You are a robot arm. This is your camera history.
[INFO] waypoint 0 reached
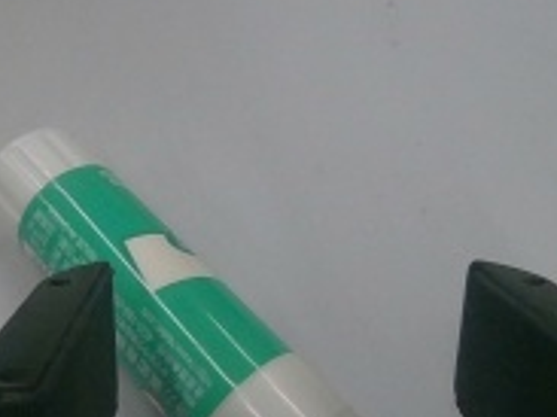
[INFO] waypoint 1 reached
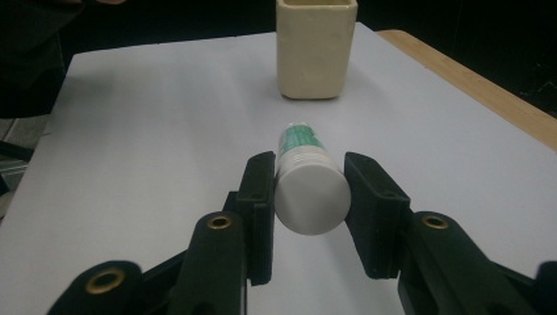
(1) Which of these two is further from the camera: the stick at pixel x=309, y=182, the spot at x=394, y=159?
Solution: The spot at x=394, y=159.
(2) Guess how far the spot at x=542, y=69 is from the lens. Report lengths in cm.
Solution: 132.8 centimetres.
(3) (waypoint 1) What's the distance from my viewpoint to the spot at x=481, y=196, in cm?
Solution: 24.8 centimetres.
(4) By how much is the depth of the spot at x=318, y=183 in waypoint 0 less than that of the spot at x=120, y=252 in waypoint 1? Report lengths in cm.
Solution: 2.8 centimetres.
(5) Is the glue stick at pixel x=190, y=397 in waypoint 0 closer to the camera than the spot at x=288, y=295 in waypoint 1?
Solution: Yes.
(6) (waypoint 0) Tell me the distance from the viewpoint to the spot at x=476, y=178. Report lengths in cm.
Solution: 18.3 centimetres.
